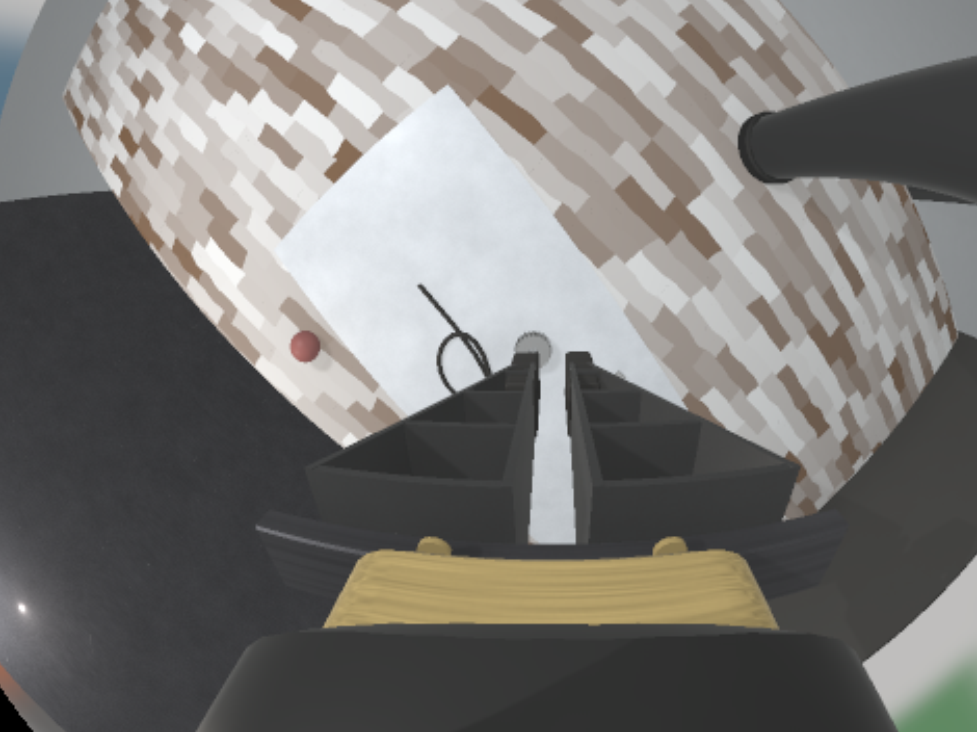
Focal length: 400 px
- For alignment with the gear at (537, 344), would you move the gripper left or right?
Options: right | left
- left
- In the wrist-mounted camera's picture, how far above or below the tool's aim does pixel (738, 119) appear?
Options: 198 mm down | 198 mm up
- 198 mm up
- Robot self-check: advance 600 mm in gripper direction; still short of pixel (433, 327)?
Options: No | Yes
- No
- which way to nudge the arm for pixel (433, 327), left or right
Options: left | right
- left
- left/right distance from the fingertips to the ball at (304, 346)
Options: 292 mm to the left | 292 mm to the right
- 292 mm to the left
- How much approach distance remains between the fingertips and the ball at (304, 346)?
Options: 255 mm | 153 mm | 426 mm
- 255 mm
